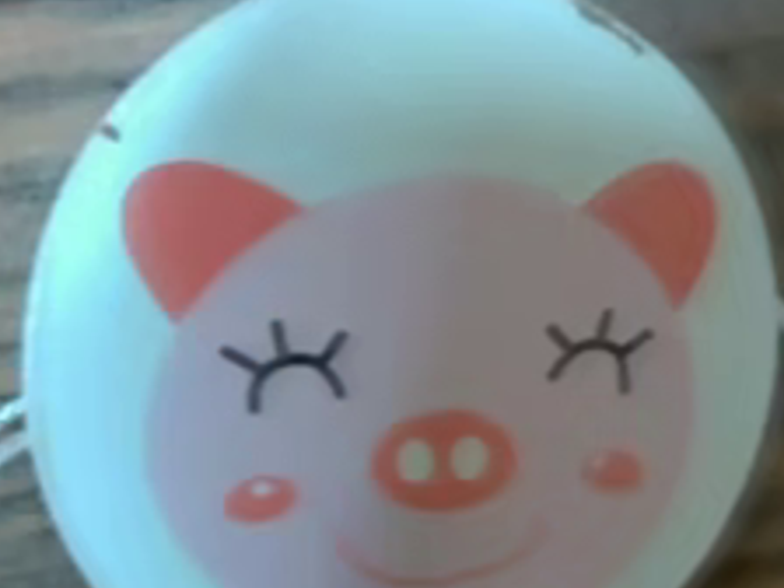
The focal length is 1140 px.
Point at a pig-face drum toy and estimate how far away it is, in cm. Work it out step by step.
Position in the image: (397, 355)
Endpoints: (29, 424), (769, 253)
Size in pixels = √((769 − 29)² + (424 − 253)²) = 760 px
Physical size ≈ 4.9 cm
Distance from the camera = focal length × physical size / size in pixels = 1140 × 4.9 / 760 = 7.3 cm
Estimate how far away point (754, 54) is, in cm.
8.1
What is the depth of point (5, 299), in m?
0.09
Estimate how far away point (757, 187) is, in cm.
8.4
